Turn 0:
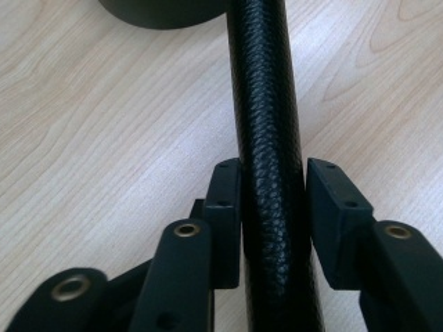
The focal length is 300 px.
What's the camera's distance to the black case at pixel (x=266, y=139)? 96mm.
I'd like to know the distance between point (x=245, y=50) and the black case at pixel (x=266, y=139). 34mm.
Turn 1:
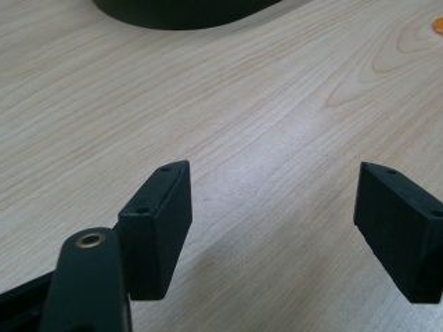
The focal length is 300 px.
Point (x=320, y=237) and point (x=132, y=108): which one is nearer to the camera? Point (x=320, y=237).
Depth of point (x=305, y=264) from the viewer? 115mm.
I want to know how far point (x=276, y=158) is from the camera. 144mm.
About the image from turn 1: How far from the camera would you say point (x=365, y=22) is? 206mm.
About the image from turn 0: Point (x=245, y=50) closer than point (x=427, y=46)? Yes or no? Yes.
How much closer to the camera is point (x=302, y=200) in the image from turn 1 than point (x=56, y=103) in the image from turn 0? 91mm.
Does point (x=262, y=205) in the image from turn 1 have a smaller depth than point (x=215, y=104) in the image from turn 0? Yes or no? Yes.
